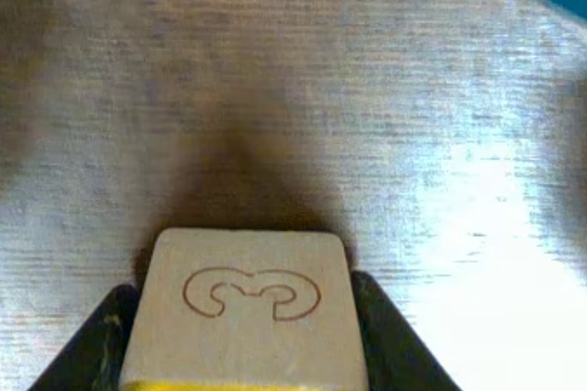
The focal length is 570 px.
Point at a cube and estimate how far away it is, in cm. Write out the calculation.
Position in the image: (247, 351)
Edge pixels: (134, 328), (358, 328)
Span in pixels = 358 - 134 = 224 px
Physical span ~ 3.0 cm
Distance = focal length * physical span / span in pixels = 570 * 3.0 / 224 = 7.6 cm
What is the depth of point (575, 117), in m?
0.084
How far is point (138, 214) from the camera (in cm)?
9.2
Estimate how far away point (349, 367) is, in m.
0.070
